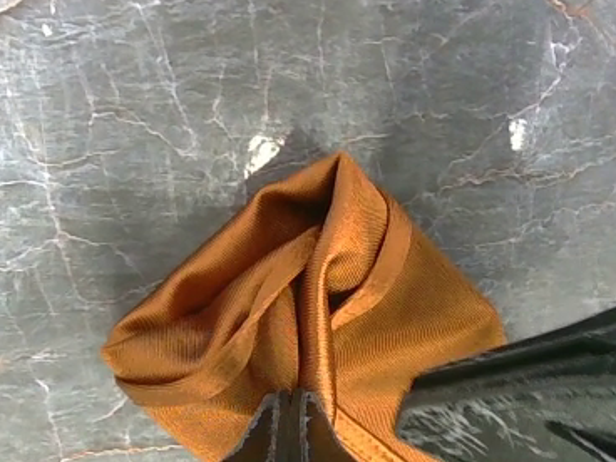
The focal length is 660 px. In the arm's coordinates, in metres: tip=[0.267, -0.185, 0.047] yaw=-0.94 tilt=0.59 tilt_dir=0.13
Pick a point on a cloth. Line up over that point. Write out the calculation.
Cloth: pixel (318, 292)
Spot straight below the gripper: (249, 346)
Offset right in the image ≈ 0.008 m
Offset up in the image ≈ 0.025 m
Image right, in the arm's axes = (cos(yaw), sin(yaw)) = (cos(-0.94), sin(-0.94)) = (0.590, -0.808)
Image up, in the arm's axes = (-sin(yaw), cos(yaw)) = (0.808, 0.590)
Move = offset right × image right + offset up × image up = 0.008 × (0.590, -0.808) + 0.025 × (0.808, 0.590) = (0.025, 0.008) m
New position = tip + move = (0.267, -0.185) + (0.025, 0.008) = (0.292, -0.177) m
Distance to move = √(0.025² + 0.008²) = 0.026 m
Lined up to begin with (within 0.02 m)? 0.026 ≥ 0.02, so no
